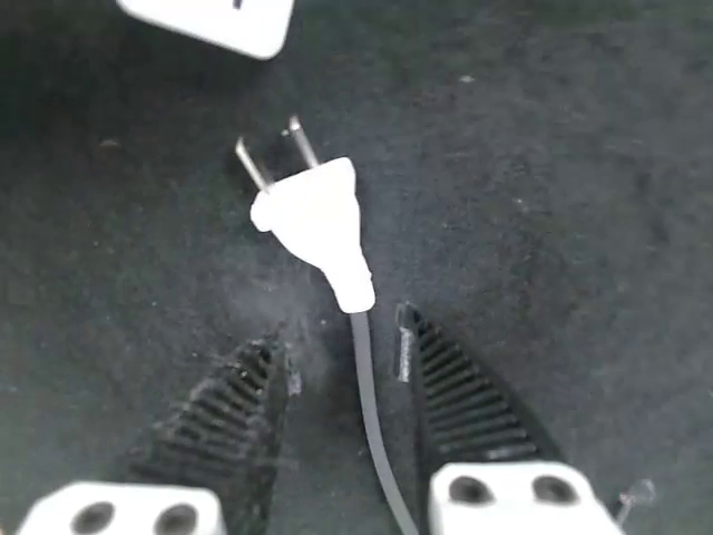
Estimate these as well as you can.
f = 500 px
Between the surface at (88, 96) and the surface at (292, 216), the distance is five centimetres.
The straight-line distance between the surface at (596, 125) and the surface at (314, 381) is ten centimetres.
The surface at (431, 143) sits twelve centimetres from the camera.
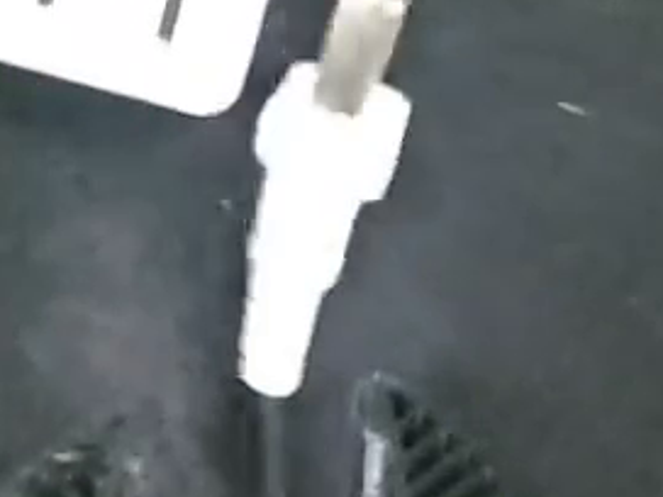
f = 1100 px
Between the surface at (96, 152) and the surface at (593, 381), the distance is seven centimetres.
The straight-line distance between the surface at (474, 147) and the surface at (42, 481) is seven centimetres.
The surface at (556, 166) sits fourteen centimetres from the camera.
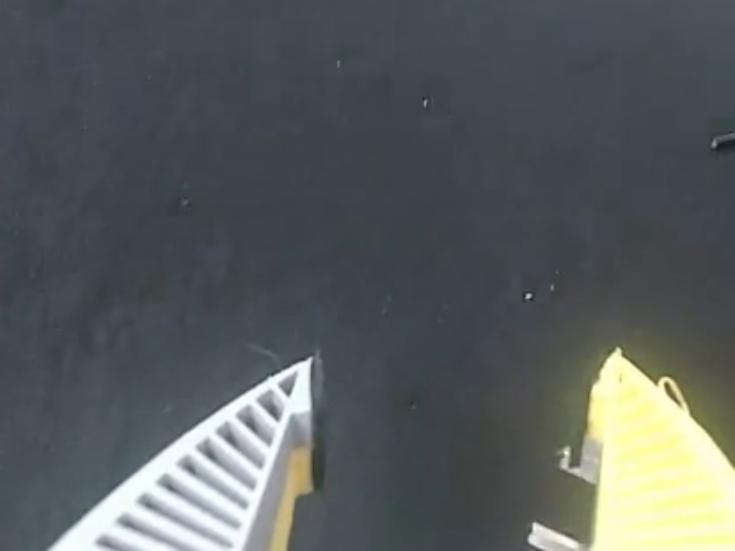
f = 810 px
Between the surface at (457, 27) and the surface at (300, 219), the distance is twelve centimetres.
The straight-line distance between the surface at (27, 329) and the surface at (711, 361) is twenty centimetres.
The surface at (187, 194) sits twenty-seven centimetres from the camera.
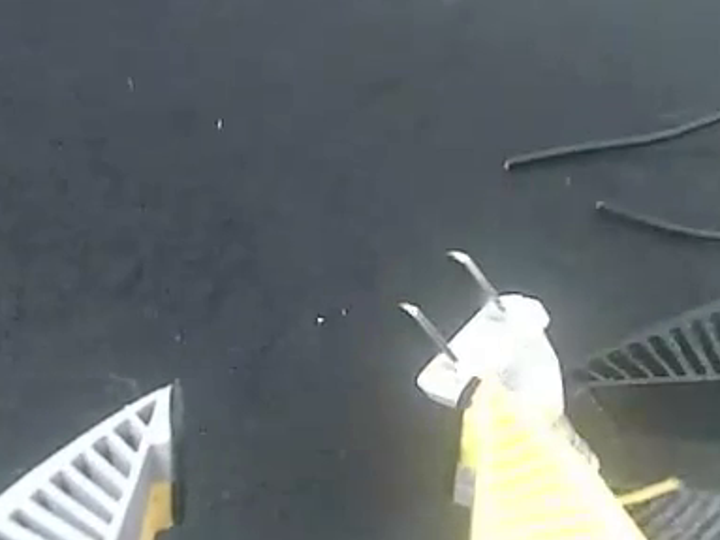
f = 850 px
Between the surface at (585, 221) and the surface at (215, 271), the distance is fourteen centimetres.
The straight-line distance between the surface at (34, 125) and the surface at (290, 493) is sixteen centimetres.
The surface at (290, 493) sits twenty-four centimetres from the camera.
